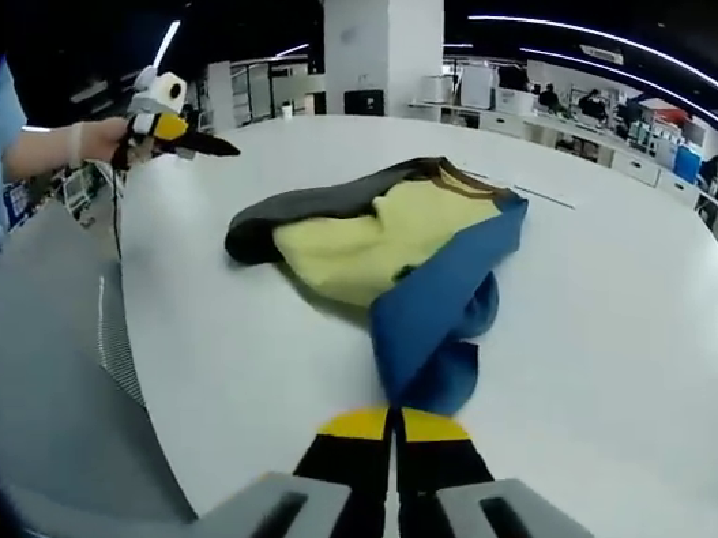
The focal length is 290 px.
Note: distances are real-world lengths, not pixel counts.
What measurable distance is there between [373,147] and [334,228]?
468 mm

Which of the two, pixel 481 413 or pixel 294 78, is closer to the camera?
pixel 481 413

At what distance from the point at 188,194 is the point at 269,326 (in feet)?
1.489

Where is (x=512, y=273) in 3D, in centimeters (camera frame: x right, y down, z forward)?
(14.2, 0.3, 23.9)

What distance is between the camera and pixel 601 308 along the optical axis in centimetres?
18.7

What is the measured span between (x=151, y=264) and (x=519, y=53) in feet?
22.629

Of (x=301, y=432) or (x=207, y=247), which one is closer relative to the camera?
(x=301, y=432)

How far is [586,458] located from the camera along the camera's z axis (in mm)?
97

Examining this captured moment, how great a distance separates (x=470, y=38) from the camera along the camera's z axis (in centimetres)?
420.3

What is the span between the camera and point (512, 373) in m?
0.156

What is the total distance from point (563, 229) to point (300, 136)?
848 mm

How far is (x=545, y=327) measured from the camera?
0.598ft

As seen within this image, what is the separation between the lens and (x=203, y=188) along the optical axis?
515 millimetres

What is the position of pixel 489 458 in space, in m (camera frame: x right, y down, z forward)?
(0.066, 0.100, 0.115)

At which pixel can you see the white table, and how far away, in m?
(620, 334), 0.161 m

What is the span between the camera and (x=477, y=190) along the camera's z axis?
392 mm

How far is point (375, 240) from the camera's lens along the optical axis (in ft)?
0.902
